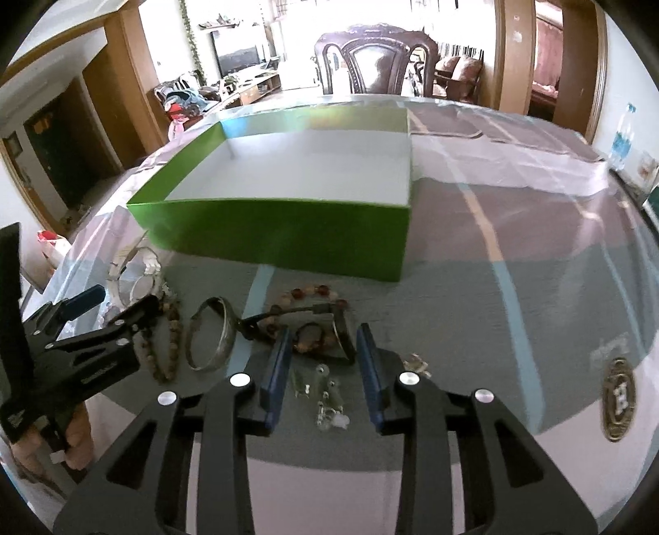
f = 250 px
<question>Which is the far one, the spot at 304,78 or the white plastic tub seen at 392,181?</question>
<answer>This image doesn't seem to have a white plastic tub in it.</answer>
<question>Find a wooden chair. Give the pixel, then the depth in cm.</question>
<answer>374,65, 69.2 centimeters</answer>
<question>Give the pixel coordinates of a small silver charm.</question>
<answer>416,364</answer>
